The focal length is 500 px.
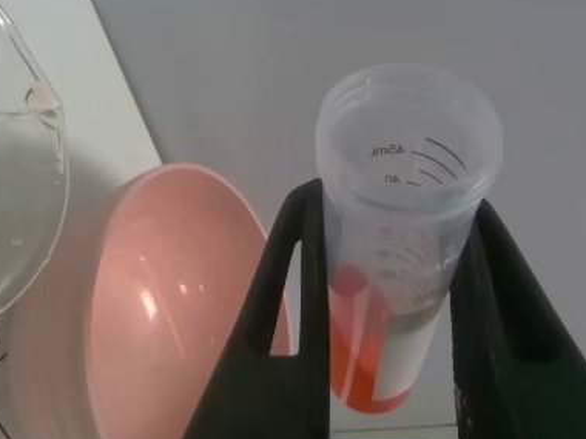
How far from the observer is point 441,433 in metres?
0.375

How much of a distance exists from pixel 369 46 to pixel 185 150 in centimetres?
13.1

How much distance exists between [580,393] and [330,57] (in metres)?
0.239

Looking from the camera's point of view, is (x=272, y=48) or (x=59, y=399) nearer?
(x=59, y=399)

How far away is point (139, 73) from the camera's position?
1.014 ft

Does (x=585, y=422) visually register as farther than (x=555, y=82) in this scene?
No

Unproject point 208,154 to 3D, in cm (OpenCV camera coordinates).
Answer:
(-5.2, -4.1, 32.2)

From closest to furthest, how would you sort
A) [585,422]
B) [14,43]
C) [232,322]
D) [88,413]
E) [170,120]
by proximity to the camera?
1. [585,422]
2. [88,413]
3. [14,43]
4. [232,322]
5. [170,120]

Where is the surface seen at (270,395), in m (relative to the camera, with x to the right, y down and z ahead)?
(-0.003, 0.026, 0.075)

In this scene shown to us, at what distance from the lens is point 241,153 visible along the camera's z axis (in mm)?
316

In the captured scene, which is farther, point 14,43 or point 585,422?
point 14,43

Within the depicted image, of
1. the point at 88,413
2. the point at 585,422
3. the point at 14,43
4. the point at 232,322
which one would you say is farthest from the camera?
the point at 232,322

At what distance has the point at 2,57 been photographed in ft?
0.774

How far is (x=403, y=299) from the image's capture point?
109 mm

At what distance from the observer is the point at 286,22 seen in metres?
0.275

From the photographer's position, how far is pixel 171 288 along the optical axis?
269mm

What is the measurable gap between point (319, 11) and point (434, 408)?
0.943ft

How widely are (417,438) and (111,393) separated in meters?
0.251

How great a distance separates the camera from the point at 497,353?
7.6 cm

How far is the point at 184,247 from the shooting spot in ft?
0.879

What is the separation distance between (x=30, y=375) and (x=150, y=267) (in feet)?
0.304

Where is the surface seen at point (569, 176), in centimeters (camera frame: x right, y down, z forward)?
(15.7, -2.5, 26.9)

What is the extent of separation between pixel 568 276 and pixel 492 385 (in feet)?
0.858
